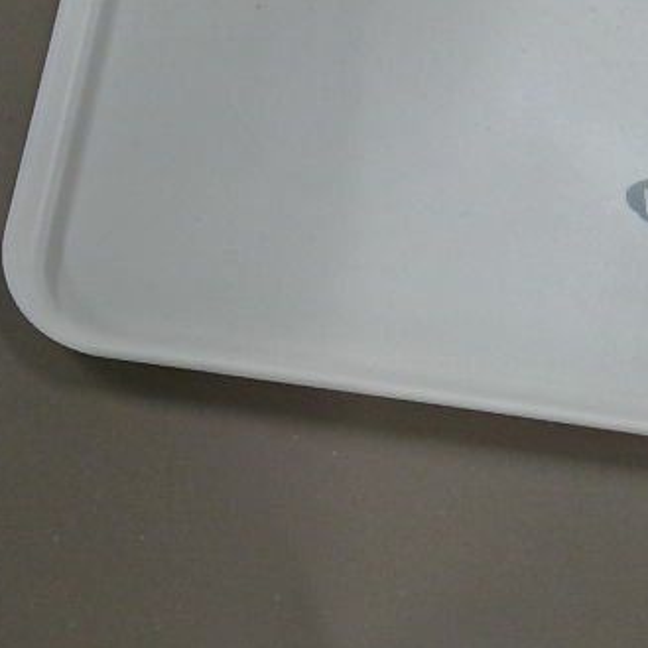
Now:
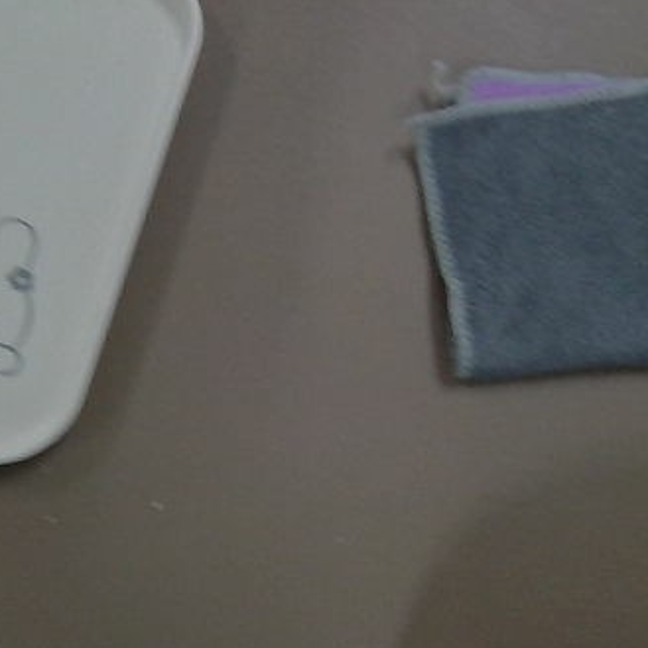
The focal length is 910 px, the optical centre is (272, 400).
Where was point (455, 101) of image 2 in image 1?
out of view
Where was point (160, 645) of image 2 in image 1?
out of view
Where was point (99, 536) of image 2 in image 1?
out of view
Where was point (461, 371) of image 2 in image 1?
out of view
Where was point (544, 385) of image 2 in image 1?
out of view
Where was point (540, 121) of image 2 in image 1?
out of view
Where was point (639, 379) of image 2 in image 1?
out of view
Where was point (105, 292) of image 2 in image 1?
out of view
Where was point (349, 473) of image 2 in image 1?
out of view
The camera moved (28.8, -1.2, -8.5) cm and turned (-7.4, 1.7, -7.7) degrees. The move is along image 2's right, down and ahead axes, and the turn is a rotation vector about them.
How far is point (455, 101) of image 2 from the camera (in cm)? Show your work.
In image 1: out of view, so can't triangulate
Depth ≈ 38.1 cm
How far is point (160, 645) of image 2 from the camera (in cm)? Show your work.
In image 1: out of view, so can't triangulate
Depth ≈ 35.6 cm
